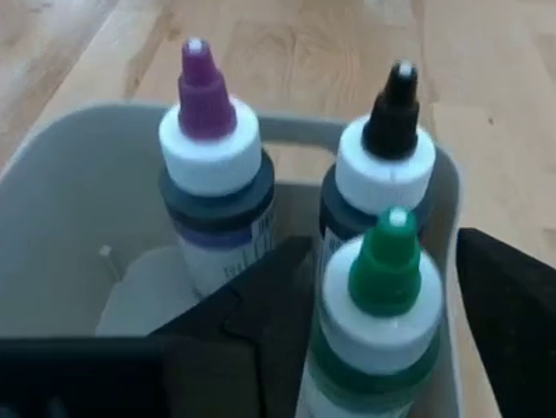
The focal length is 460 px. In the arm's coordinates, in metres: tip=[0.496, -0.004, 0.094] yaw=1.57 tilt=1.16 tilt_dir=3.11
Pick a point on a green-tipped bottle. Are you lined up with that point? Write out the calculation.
Green-tipped bottle: at (380, 299)
Where the gripper would land if lowered straight down: (353, 394)
Offset right in the image ≈ -0.004 m
Offset up in the image ≈ -0.018 m (measured in the arm's xy plane; from this camera angle, the point appears above the landing spot)
Image right, in the arm's axes = (cos(yaw), sin(yaw)) = (cos(1.57), sin(1.57)) = (0.001, 1.000)
Image up, in the arm's axes = (-sin(yaw), cos(yaw)) = (-1.000, 0.001)
Move = offset right · image right + offset up · image up = -0.004 · (0.001, 1.000) + (-0.018) · (-1.000, 0.001) = (0.018, -0.004) m
Goal = tip + move = (0.496, -0.004) + (0.018, -0.004) = (0.514, -0.008) m
Length of the move = √(0.018² + (-0.004)²) = 0.018 m
Lined up (within 0.02 m)? 0.018 < 0.02, so yes
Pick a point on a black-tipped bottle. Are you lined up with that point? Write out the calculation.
Black-tipped bottle: at (383, 166)
Where the gripper would land if lowered straight down: (353, 394)
Offset right in the image ≈ -0.001 m
Offset up in the image ≈ 0.021 m
Image right, in the arm's axes = (cos(yaw), sin(yaw)) = (cos(1.57), sin(1.57)) = (0.001, 1.000)
Image up, in the arm's axes = (-sin(yaw), cos(yaw)) = (-1.000, 0.001)
Move = offset right · image right + offset up · image up = -0.001 · (0.001, 1.000) + 0.021 · (-1.000, 0.001) = (-0.021, -0.001) m
Goal = tip + move = (0.496, -0.004) + (-0.021, -0.001) = (0.475, -0.005) m
Length of the move = √((-0.021)² + (-0.001)²) = 0.021 m
Lined up (within 0.02 m)? 0.021 ≥ 0.02, so no
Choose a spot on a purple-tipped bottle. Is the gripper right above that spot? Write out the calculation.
Purple-tipped bottle: at (213, 152)
Where the gripper would land if lowered straight down: (353, 394)
Offset right in the image ≈ -0.045 m
Offset up in the image ≈ 0.023 m
Image right, in the arm's axes = (cos(yaw), sin(yaw)) = (cos(1.57), sin(1.57)) = (0.001, 1.000)
Image up, in the arm's axes = (-sin(yaw), cos(yaw)) = (-1.000, 0.001)
Move = offset right · image right + offset up · image up = -0.045 · (0.001, 1.000) + 0.023 · (-1.000, 0.001) = (-0.023, -0.045) m
Goal = tip + move = (0.496, -0.004) + (-0.023, -0.045) = (0.473, -0.049) m
Length of the move = √((-0.023)² + (-0.045)²) = 0.051 m
Lined up (within 0.02 m)? 0.051 ≥ 0.02, so no
